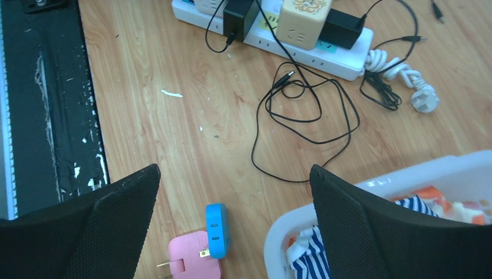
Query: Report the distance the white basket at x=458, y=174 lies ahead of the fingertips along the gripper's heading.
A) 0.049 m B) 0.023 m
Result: A)
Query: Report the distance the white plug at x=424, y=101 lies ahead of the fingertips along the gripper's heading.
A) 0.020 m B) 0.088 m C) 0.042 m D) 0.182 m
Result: D)
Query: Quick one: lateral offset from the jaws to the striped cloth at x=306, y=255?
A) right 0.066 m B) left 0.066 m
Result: A)
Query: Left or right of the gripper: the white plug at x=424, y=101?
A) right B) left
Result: A)
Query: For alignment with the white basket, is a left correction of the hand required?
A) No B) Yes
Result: A)
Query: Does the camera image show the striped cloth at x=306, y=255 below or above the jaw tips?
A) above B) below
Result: B)
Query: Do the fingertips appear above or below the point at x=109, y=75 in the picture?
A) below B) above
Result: A)
